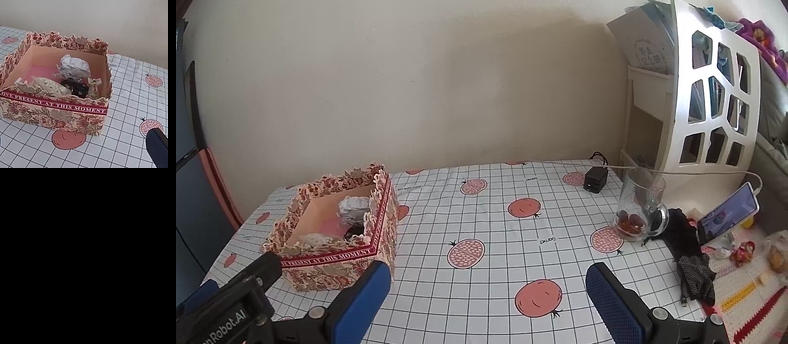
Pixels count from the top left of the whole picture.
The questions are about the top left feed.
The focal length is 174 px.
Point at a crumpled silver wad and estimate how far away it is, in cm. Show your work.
Pixel: (75, 66)
Opposite edges: (60, 64), (90, 74)
Size in the image = √((90 − 60)² + (74 − 64)²) = 32 px
Real size ≈ 8.5 cm
Depth = focal length × real size / size in the image = 174 × 8.5 / 32 = 46.2 cm
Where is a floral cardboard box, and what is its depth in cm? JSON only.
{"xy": [50, 111], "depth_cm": 33.3}
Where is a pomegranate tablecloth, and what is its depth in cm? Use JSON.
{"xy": [101, 167], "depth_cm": 30.7}
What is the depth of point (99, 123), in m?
0.34
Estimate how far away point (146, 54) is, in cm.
68.5
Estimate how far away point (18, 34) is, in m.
0.75
